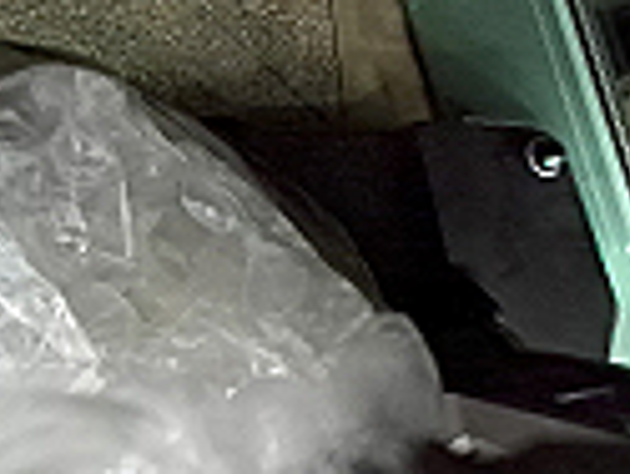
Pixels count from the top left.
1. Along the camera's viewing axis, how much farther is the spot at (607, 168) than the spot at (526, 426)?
41.0 cm
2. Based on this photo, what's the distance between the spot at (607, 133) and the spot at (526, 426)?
54.7 cm
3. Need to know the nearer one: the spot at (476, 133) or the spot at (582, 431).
the spot at (582, 431)
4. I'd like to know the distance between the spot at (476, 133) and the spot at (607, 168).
17.0 cm
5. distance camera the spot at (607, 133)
60.9 cm
